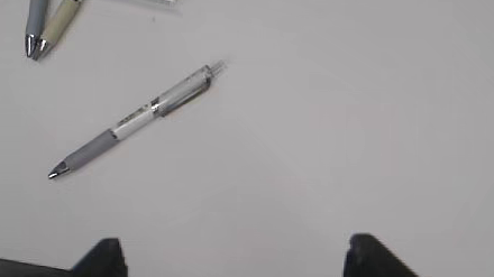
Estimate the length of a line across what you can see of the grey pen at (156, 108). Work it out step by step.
True size ≈ 14.9 cm
Edge pixels: (51, 178), (224, 65)
Size in the image = √((224 - 51)² + (178 - 65)²) = 207 px
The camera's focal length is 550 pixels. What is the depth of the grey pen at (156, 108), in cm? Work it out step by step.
Distance = focal length · true size / size in the image = 550 · 14.9 / 207 = 39.6 cm
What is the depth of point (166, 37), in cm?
41.6
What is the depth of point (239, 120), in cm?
40.1
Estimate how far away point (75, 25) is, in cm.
42.2
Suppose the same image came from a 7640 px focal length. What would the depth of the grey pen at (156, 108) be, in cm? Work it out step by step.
Distance = focal length · true size / size in the image = 7640 · 14.9 / 207 = 549.9 cm
